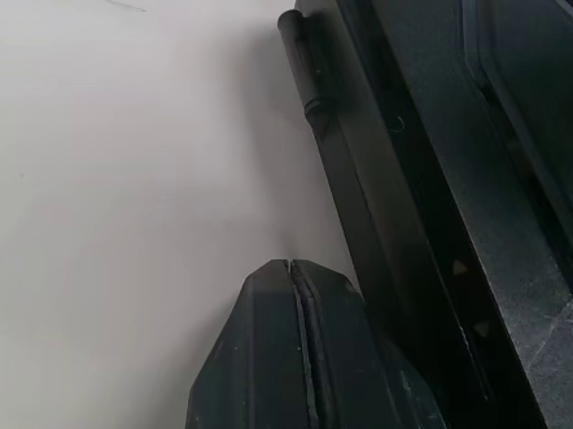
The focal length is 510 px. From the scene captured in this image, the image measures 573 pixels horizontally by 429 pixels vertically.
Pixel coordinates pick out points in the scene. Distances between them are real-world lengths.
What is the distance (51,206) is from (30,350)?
29 mm

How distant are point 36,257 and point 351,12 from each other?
77mm

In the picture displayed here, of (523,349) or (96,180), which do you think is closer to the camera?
(523,349)

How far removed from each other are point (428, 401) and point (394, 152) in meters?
0.041

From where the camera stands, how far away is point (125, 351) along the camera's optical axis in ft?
0.290

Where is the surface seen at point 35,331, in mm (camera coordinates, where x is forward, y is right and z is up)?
(87, -45, -21)

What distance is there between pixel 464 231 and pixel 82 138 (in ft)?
0.261

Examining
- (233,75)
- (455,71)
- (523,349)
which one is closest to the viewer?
(523,349)

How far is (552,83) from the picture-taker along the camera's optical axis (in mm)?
95

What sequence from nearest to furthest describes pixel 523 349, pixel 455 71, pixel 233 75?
pixel 523 349 → pixel 455 71 → pixel 233 75

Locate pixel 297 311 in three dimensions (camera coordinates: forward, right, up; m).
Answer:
(0.070, 0.001, -0.013)

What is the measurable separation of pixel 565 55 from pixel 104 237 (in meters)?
0.094

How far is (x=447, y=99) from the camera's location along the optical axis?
0.295 feet

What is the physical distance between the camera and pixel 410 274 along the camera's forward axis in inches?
3.23

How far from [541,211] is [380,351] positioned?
0.035 m

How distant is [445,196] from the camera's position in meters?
0.080

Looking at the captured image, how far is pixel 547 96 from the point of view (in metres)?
0.093

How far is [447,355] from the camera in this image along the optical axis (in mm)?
73

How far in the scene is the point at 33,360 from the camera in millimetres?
85

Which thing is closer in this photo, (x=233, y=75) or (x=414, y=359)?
(x=414, y=359)

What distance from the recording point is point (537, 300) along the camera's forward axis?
73mm

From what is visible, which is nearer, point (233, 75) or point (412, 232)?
point (412, 232)

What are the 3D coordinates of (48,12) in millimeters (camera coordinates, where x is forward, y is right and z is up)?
(124, -59, 51)
